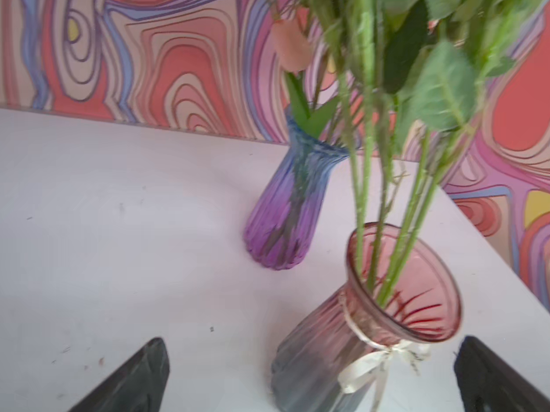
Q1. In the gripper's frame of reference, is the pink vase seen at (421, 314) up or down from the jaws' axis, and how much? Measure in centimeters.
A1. down 10.7

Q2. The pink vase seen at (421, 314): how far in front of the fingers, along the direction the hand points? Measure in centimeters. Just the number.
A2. 11.0

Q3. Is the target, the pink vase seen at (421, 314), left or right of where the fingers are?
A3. right

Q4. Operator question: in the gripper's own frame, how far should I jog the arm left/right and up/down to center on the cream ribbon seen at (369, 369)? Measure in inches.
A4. right 1.8 / down 5.4

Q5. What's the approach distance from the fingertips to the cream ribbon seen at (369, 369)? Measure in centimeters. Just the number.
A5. 8.6

